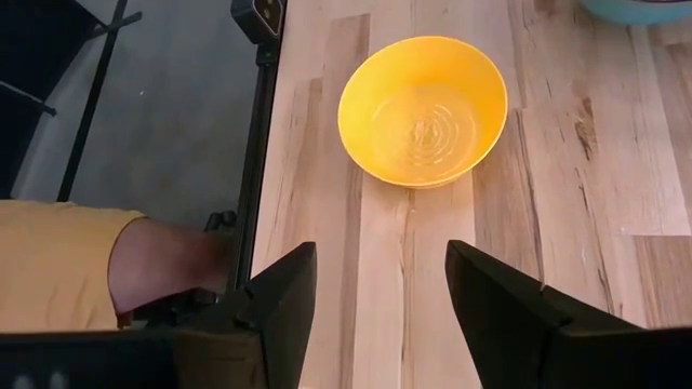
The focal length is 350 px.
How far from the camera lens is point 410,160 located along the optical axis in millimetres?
287

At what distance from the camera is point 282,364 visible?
7.1 cm

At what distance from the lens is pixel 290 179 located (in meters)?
0.317

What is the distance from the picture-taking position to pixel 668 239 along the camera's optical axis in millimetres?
226

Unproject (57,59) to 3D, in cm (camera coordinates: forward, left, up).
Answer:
(178.0, 150.8, 69.6)

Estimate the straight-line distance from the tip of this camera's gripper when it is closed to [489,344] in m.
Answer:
0.040

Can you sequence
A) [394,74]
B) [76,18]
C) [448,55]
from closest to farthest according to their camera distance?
1. [448,55]
2. [394,74]
3. [76,18]

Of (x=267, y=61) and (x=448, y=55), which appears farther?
(x=267, y=61)

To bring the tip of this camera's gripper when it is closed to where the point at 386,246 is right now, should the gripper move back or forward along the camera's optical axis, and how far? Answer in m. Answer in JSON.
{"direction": "forward", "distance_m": 0.166}

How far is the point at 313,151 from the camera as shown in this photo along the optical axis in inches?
12.53

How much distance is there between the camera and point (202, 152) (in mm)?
1411

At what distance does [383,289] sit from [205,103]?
145.6 cm

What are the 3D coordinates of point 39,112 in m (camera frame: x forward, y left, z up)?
(1.767, 1.592, 0.421)

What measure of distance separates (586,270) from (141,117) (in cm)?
179.1

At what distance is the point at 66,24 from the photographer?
69.10 inches

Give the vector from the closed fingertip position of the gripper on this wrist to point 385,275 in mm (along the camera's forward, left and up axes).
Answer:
(160, -15, -43)

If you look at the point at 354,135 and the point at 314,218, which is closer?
the point at 354,135

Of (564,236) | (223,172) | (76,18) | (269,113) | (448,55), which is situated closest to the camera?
(564,236)

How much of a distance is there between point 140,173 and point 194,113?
340 millimetres

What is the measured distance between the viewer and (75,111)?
172.4 cm

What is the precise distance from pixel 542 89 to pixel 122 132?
178.2 cm

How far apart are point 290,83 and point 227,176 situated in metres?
1.078

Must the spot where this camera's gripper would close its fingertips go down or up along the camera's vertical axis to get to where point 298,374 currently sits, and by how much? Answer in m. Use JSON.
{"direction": "down", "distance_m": 0.025}

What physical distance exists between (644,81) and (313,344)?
318 mm

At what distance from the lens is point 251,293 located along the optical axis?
72mm

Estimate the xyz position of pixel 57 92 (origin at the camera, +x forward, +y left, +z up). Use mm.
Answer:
(1810, 1535, 539)
